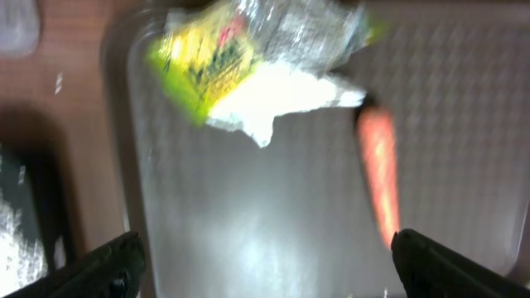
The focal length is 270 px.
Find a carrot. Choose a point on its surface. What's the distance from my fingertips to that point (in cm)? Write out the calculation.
Where the fingertips would meet: pixel (264, 244), depth ≈ 9.5 cm
Carrot: pixel (376, 127), depth ≈ 21.5 cm
Forward = object depth - fingertip depth = 21.5 - 9.5 = 12.0 cm
Right of the fingertips ≈ 8.8 cm
Down from the fingertips ≈ -5.2 cm
Total distance = √(forward² + right² + down²) = √(12.0² + 8.8² + (-5.2)²) = 15.8 cm
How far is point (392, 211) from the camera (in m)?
0.238
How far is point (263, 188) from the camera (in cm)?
24.1
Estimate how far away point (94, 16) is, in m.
0.197
